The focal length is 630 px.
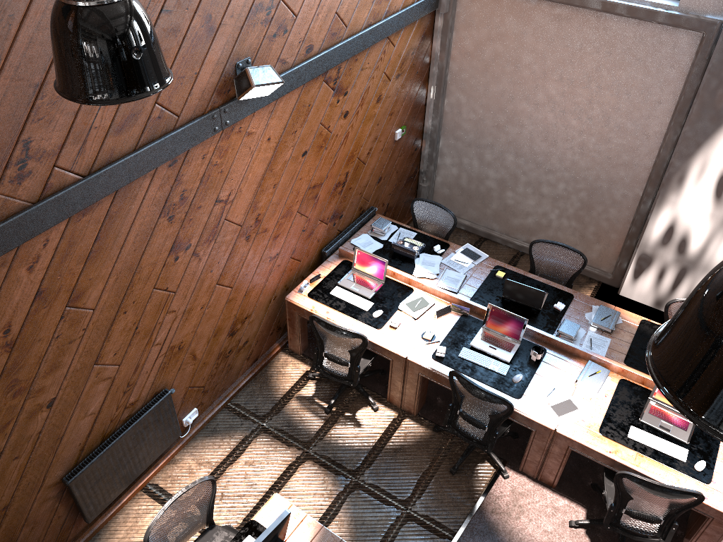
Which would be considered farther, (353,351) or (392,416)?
(392,416)

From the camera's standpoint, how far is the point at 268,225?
559cm

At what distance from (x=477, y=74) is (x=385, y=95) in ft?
3.97

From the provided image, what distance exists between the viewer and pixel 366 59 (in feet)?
19.5

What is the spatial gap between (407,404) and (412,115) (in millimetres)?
3370

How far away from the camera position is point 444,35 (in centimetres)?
693

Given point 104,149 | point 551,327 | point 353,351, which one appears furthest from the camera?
point 551,327

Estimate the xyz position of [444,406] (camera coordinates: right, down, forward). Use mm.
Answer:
(804, 1311, 6070)

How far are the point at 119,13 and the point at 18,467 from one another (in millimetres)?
3232

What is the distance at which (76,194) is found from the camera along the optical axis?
3.66 meters

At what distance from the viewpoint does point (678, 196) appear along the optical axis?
20.4 ft

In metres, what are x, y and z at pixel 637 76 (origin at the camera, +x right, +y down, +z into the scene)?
(2.70, -1.90, 6.12)

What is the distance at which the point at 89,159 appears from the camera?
146 inches

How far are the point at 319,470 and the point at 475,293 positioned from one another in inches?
88.7

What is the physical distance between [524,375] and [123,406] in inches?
130

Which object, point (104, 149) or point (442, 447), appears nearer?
point (104, 149)

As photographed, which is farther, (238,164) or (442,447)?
(442,447)

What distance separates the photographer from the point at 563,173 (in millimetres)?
7116

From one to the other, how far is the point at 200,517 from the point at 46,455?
1.14m

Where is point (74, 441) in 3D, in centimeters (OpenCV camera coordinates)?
(-206, 122, 449)

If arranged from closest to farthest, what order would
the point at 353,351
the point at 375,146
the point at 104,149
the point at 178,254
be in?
the point at 104,149
the point at 178,254
the point at 353,351
the point at 375,146

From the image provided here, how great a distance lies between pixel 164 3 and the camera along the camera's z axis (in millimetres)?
3748

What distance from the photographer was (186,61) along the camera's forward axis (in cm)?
405
